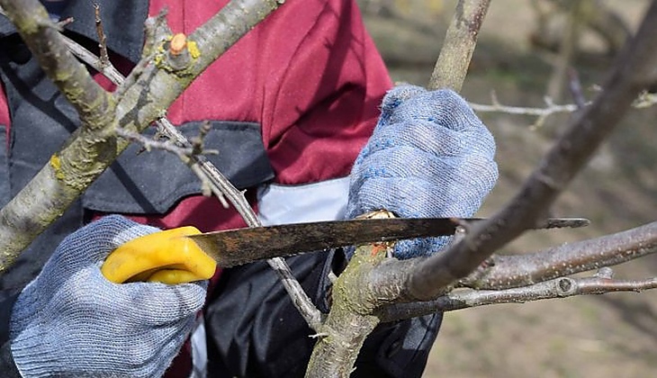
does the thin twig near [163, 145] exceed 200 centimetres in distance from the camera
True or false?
false
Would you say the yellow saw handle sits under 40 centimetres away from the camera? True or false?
false
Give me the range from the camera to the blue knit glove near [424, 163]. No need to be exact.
91 centimetres
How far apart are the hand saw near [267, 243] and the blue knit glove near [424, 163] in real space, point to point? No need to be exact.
13 centimetres
